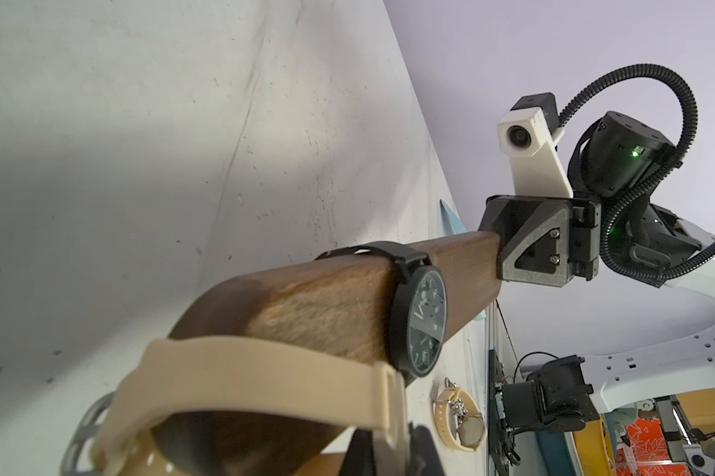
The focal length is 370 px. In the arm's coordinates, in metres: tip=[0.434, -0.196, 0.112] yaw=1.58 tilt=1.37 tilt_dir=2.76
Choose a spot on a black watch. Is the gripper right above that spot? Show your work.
Black watch: at (416, 333)
Where the gripper would land: (158, 475)
Error right in the picture ≈ 0.027 m
Error up in the picture ≈ 0.041 m
Picture right, in the arm's axes = (cos(yaw), sin(yaw)) = (cos(1.58), sin(1.58)) = (-0.009, 1.000)
Picture up, in the arm's axes = (-sin(yaw), cos(yaw)) = (-1.000, -0.009)
Move = error right * picture right + error up * picture up = 0.027 * (-0.009, 1.000) + 0.041 * (-1.000, -0.009) = (-0.041, 0.027) m
New position = tip + move = (0.434, -0.196) + (-0.041, 0.027) = (0.393, -0.169) m
Length of the move = sqrt((-0.041)^2 + 0.027^2) = 0.049 m
Lined up (within 0.02 m)? 0.049 >= 0.02, so no
